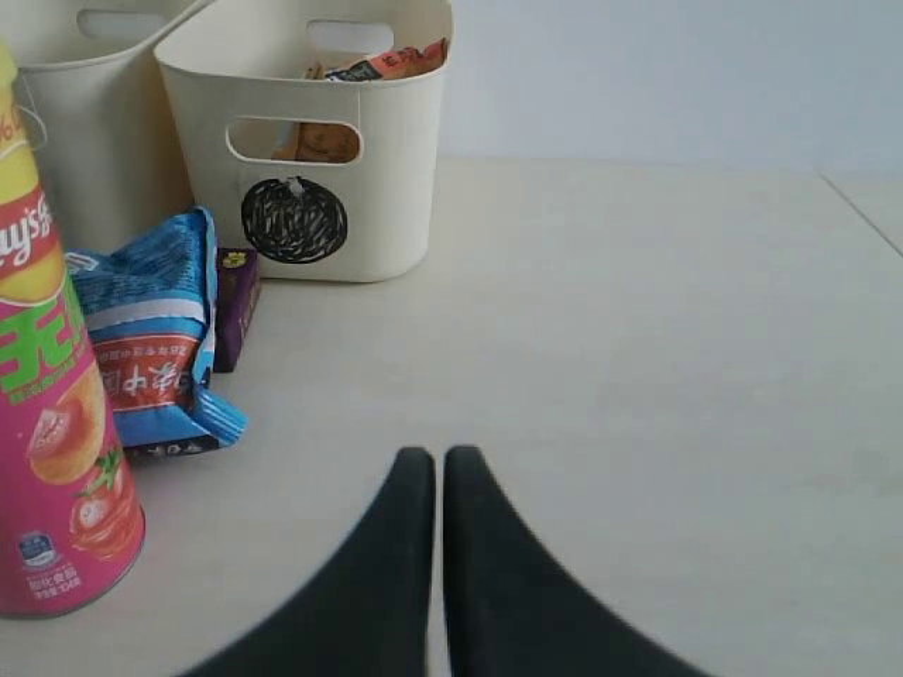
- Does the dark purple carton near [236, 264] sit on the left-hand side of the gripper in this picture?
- Yes.
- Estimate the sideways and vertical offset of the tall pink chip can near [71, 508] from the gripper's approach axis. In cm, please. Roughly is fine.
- The in-plane displacement from the gripper axis to the tall pink chip can near [71, 508] amounts to 13 cm left and 8 cm down.
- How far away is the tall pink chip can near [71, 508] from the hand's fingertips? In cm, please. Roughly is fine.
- Measured from the fingertips, the tall pink chip can near [71, 508] is 19 cm away.
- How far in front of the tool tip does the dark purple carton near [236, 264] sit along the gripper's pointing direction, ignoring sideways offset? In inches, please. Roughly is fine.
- Counting only the direction the gripper points, the dark purple carton near [236, 264] is ahead of the jaw tips by 12 in.
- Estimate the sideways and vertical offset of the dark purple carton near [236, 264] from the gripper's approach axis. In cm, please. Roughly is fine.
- The alignment correction needed for the dark purple carton near [236, 264] in the end effector's frame is 13 cm left and 5 cm down.
